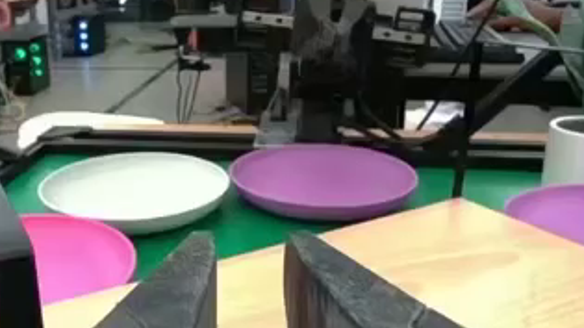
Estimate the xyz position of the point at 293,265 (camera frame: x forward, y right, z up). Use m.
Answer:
(0.099, 0.000, -0.017)

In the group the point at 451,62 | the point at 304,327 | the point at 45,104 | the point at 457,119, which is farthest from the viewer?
the point at 45,104

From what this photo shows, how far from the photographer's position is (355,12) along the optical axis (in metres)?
0.569

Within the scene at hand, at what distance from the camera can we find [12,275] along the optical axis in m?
0.137

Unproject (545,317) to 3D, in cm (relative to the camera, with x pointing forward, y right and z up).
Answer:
(37.0, 14.3, -8.8)

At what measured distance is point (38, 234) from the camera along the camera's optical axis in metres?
0.507

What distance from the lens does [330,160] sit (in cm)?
72.0

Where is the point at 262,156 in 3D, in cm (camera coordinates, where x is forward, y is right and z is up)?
(70.7, -3.7, 0.9)

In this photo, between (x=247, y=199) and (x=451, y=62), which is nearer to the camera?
(x=247, y=199)

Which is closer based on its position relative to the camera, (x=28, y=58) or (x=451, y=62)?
(x=451, y=62)

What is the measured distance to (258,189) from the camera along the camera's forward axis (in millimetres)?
646

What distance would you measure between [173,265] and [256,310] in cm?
28.1

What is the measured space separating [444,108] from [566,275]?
0.690m

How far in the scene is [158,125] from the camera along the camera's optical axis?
86.3 cm

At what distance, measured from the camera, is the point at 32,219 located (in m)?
0.514

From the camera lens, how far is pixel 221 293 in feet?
1.235

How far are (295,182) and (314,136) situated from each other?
11.6 centimetres

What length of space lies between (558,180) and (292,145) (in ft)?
0.931

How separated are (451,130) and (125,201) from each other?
403 millimetres

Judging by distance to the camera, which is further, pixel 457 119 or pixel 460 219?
pixel 457 119

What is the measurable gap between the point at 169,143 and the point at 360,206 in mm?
328

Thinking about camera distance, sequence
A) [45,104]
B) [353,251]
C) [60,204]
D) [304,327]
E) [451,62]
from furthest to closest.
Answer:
[45,104] > [451,62] > [60,204] > [353,251] > [304,327]

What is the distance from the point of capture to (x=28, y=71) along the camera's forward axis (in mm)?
4755
